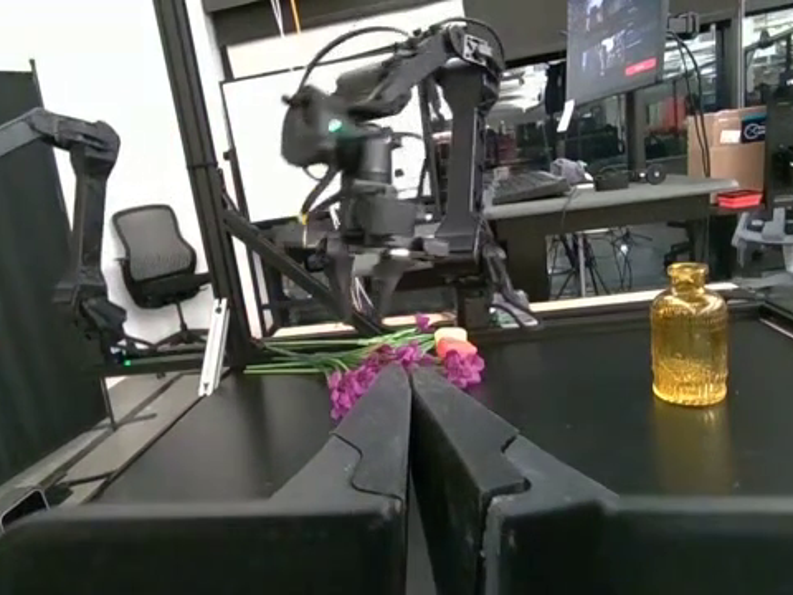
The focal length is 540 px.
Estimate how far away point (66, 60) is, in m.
2.753
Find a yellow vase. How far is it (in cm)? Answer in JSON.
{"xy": [691, 314], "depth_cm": 49.6}
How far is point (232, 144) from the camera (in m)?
3.573
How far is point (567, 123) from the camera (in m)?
1.505
